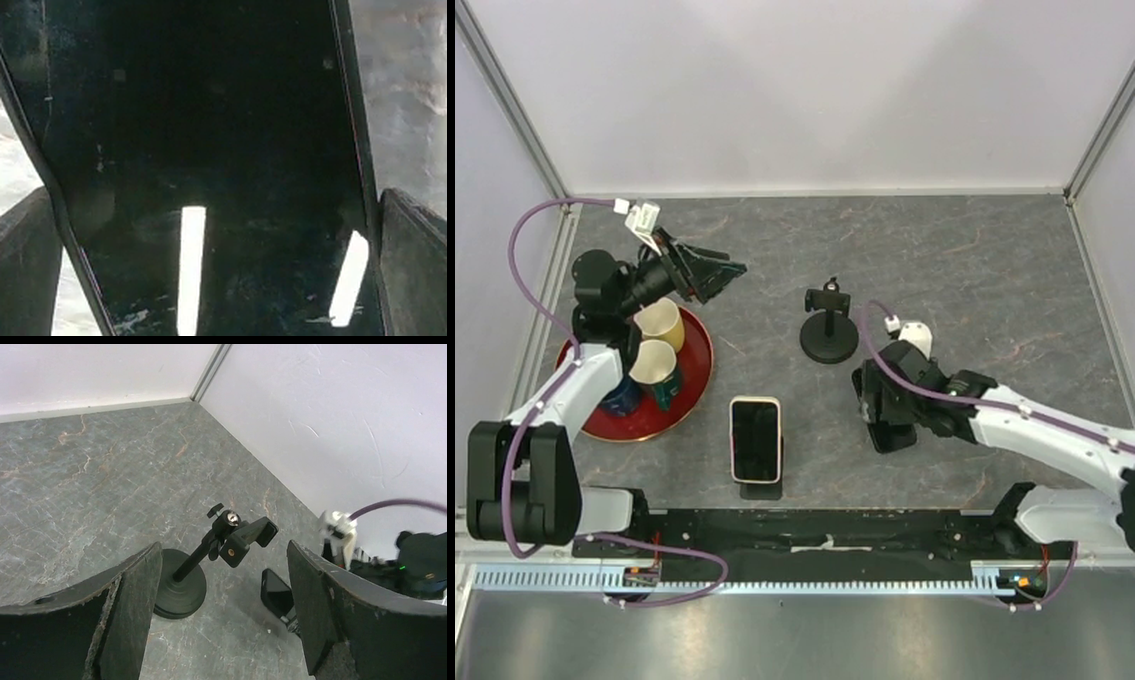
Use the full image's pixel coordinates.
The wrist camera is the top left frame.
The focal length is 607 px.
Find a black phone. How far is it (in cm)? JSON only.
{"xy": [186, 194], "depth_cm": 13.4}
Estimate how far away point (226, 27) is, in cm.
11.8
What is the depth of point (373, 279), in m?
0.144
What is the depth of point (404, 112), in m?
0.192
